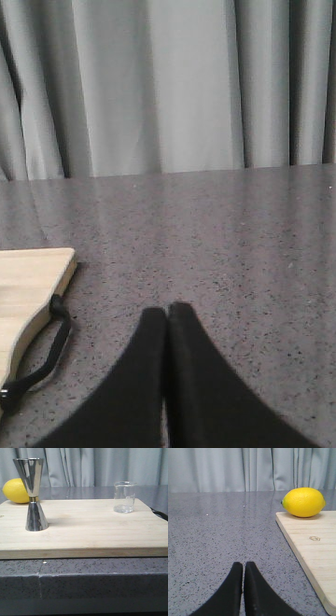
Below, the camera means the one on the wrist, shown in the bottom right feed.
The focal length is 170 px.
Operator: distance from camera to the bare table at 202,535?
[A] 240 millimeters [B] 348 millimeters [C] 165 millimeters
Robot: B
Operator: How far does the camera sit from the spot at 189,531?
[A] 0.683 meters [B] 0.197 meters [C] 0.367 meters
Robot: C
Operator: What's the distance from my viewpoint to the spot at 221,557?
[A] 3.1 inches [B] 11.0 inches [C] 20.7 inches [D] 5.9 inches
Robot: B
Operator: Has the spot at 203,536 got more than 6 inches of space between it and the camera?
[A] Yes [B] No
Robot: A
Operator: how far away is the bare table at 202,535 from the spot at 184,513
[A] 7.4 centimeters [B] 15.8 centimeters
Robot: B
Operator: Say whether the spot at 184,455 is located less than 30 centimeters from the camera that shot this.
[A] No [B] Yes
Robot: A
